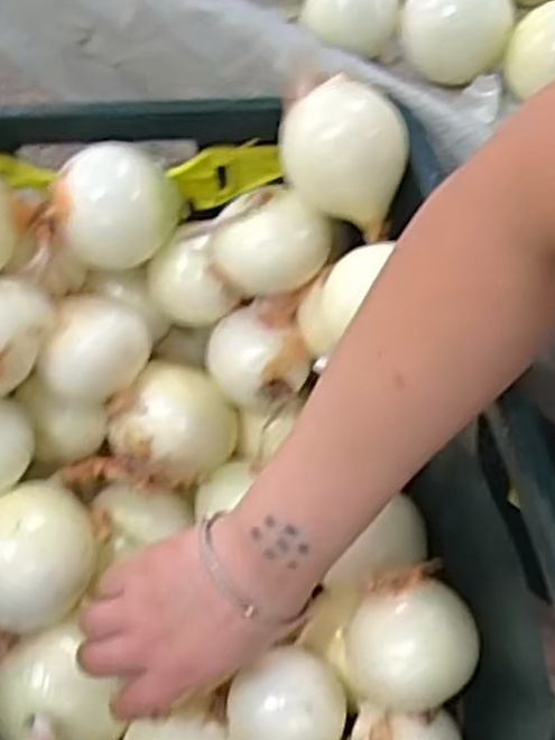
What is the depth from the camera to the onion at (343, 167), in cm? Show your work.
Opposite edges: (283, 113), (401, 180)
Actual span parallel to the image plane ≈ 8.2 cm
Apparent span = √((401 − 283)² + (180 − 113)²) = 136 px
Focal length ≈ 840 px
Distance = focal length × actual span / apparent span = 840 × 8.2 / 136 = 50.6 cm
